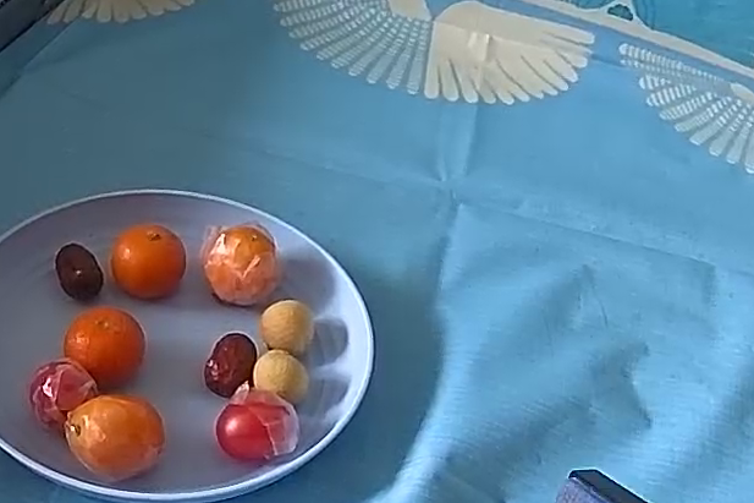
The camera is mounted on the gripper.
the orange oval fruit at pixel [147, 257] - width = 0.037m
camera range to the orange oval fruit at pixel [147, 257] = 0.434m
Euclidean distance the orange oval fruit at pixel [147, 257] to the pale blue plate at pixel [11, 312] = 0.070m
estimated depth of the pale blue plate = 0.413m
